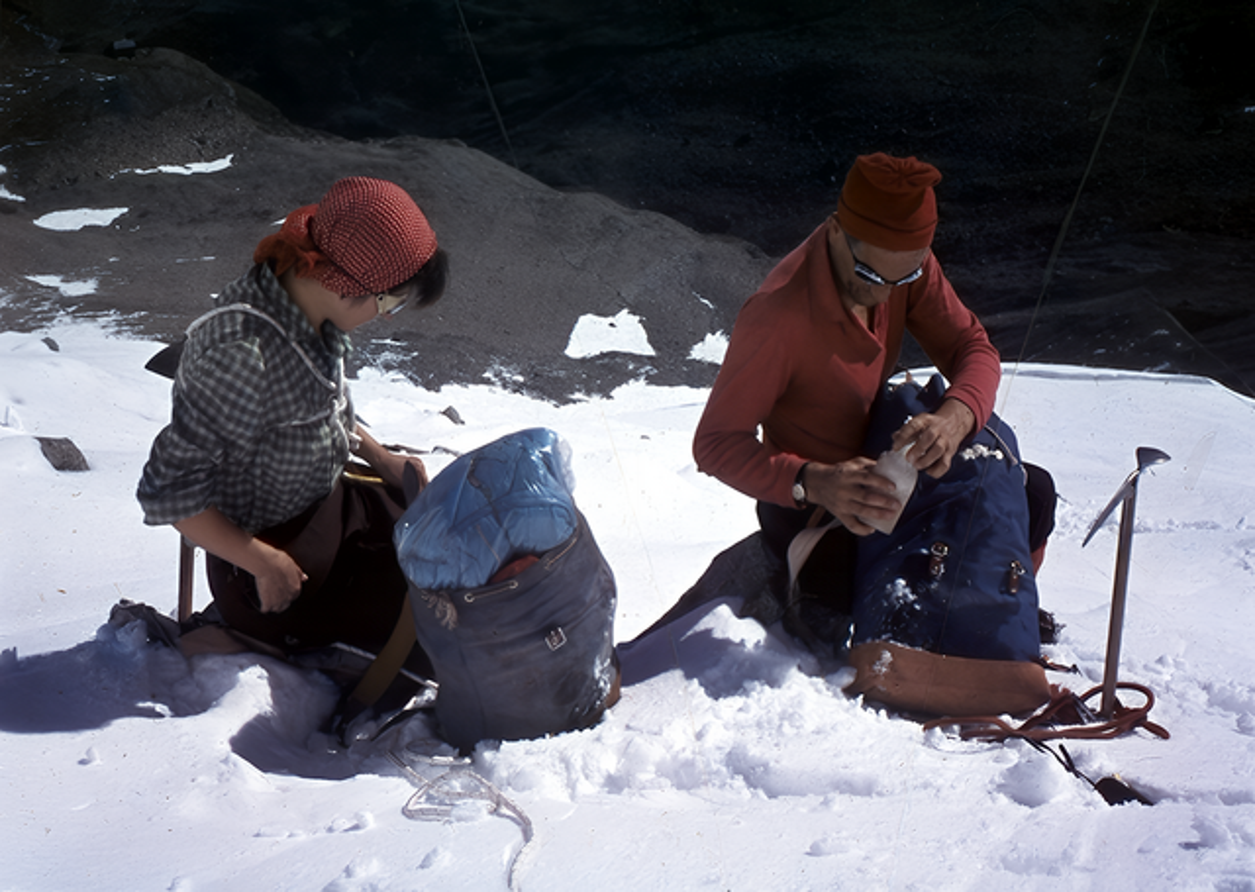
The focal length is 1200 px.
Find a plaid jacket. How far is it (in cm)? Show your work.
Location: (251, 412)
Endpoints: (216, 506), (291, 300)
Span in the image = sqrt((291 - 216)^2 + (506 - 300)^2) = 219 px
Physical span ≈ 41.5 cm
Distance from the camera = focal length * physical span / span in the image = 1200 * 41.5 / 219 = 227.4 cm
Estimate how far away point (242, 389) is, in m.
2.210
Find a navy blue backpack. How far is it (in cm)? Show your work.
Location: (950, 579)
Endpoints: (938, 375), (950, 712)
Span in the image = sqrt((950 - 938)^2 + (712 - 375)^2) = 337 px
Physical span ≈ 68.5 cm
Distance from the camera = focal length * physical span / span in the image = 1200 * 68.5 / 337 = 243.9 cm
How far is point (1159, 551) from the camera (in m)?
3.045
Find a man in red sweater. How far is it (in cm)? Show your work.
Location: (846, 361)
Endpoints: (767, 545), (928, 165)
Span in the image = sqrt((928 - 767)^2 + (545 - 165)^2) = 413 px
Physical span ≈ 86.9 cm
Distance from the camera = focal length * physical span / span in the image = 1200 * 86.9 / 413 = 252.5 cm
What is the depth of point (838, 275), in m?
2.533
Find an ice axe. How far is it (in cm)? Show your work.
Location: (1120, 569)
Endpoints: (1103, 716), (1138, 447)
Span in the image = sqrt((1138 - 1103)^2 + (716 - 447)^2) = 271 px
Physical span ≈ 51.3 cm
Distance from the camera = focal length * physical span / span in the image = 1200 * 51.3 / 271 = 227.2 cm
